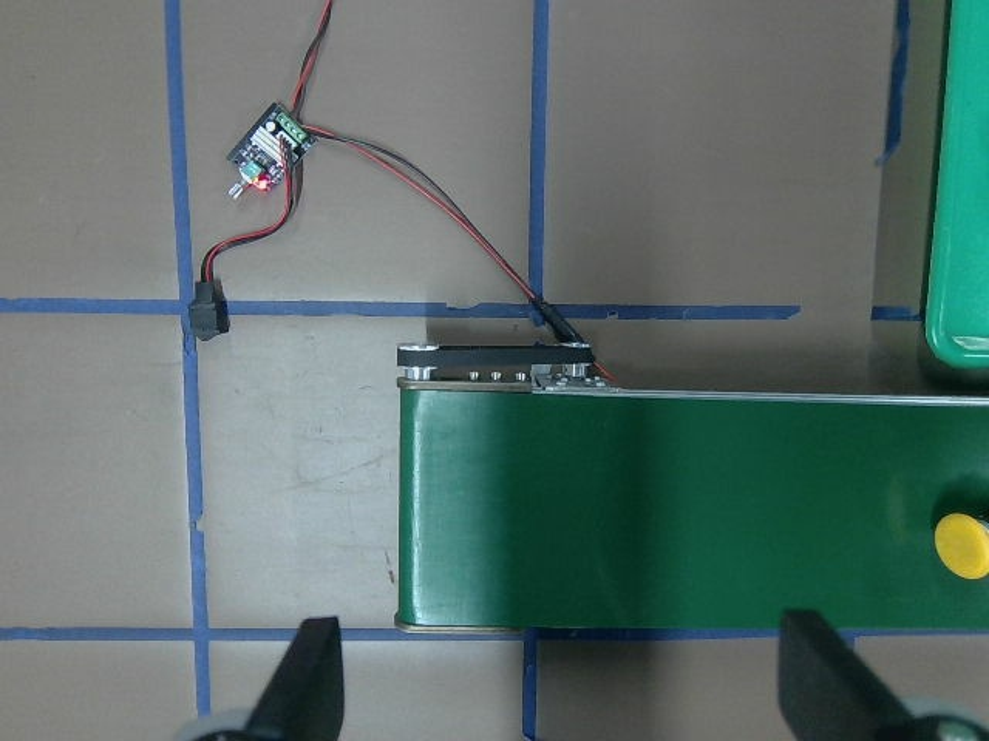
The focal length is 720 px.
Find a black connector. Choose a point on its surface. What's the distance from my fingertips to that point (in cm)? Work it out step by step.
Where the fingertips would meet: pixel (554, 630), depth ~ 16.0 cm
Black connector: pixel (207, 309), depth ~ 47.4 cm
Ahead = object depth - fingertip depth = 47.4 - 16.0 = 31.4 cm
Right of the fingertips ~ -20.5 cm
Down from the fingertips ~ -10.0 cm
Straight-line distance = sqrt(ahead**2 + right**2 + down**2) = sqrt(31.4**2 + (-20.5)**2 + (-10.0)**2) = 38.8 cm
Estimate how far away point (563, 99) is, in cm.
47.8
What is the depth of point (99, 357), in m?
0.490
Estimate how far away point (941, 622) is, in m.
0.459
